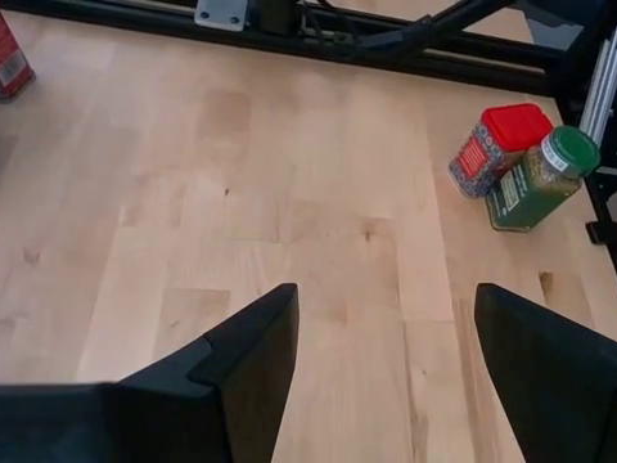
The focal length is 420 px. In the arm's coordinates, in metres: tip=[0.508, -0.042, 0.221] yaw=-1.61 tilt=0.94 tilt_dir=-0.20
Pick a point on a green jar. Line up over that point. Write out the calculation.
Green jar: at (540, 178)
Spot straight below the gripper: (296, 429)
Offset right in the picture ~ 0.181 m
Offset up in the picture ~ 0.184 m
Picture right, in the arm's axes = (cos(yaw), sin(yaw)) = (cos(-1.61), sin(-1.61)) = (-0.039, -0.999)
Picture up, in the arm's axes = (-sin(yaw), cos(yaw)) = (0.999, -0.039)
Move = offset right * picture right + offset up * picture up = 0.181 * (-0.039, -0.999) + 0.184 * (0.999, -0.039) = (0.177, -0.188) m
Target = tip + move = (0.508, -0.042) + (0.177, -0.188) = (0.685, -0.230) m
Length of the move = sqrt(0.177**2 + (-0.188)**2) = 0.258 m
Lined up to begin with (within 0.02 m)? 0.258 >= 0.02, so no
